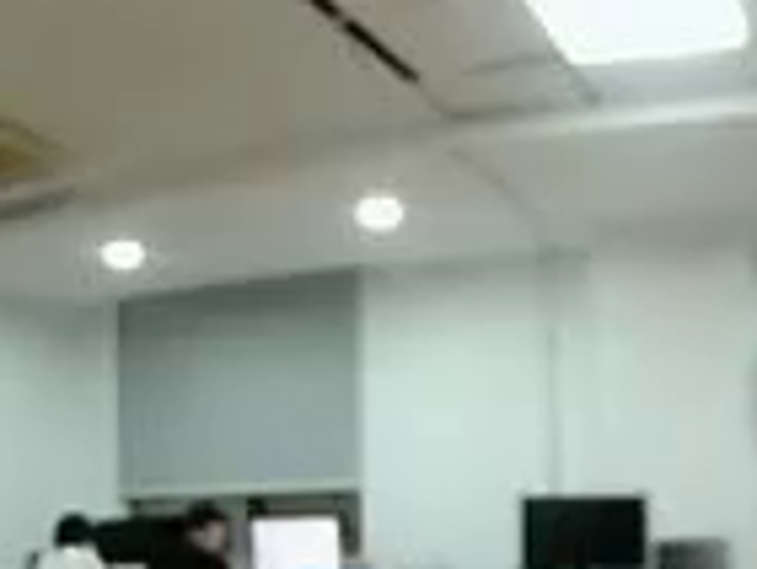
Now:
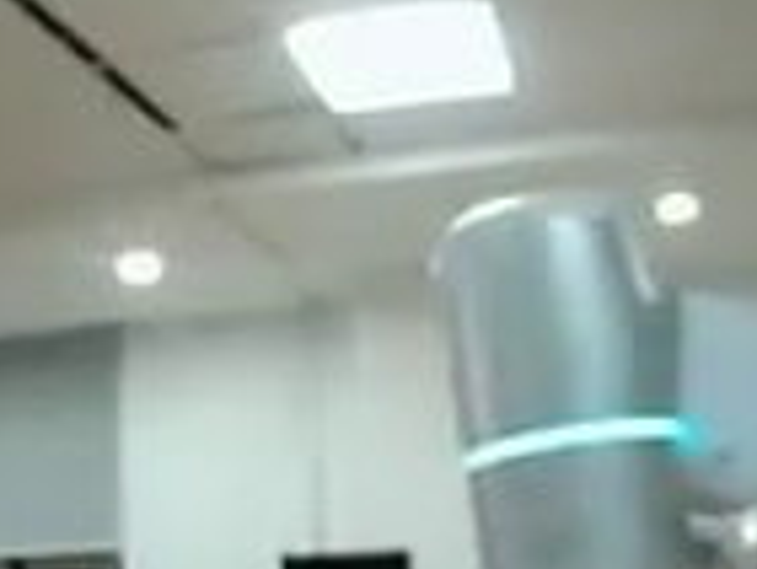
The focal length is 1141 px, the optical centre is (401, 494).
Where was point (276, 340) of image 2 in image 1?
[515, 286]
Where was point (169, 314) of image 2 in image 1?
[408, 259]
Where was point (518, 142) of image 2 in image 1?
[750, 95]
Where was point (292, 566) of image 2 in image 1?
[530, 507]
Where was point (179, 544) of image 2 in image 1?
[418, 484]
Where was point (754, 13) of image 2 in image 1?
out of view
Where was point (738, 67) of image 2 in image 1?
out of view
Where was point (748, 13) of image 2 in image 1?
out of view
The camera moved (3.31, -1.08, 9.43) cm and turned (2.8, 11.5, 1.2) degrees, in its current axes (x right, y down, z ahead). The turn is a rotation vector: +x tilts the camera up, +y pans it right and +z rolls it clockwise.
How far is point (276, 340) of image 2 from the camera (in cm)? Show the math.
Same point in image 1: (515, 286)
Lens distortion: small
Corrected for the turn = (515, 286) rotated by (-2.8, -11.5, -1.2) degrees = (281, 343)
Parallax in x = 281 − 276 = 5 px, too small to triangulate
Depth ≈ 515.8 cm
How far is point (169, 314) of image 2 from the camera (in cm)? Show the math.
Same point in image 1: (408, 259)
Lens distortion: small
Corrected for the turn = (408, 259) rotated by (-2.8, -11.5, -1.2) degrees = (173, 315)
Parallax in x = 173 − 169 = 4 px, too small to triangulate
Depth ≈ 523.6 cm
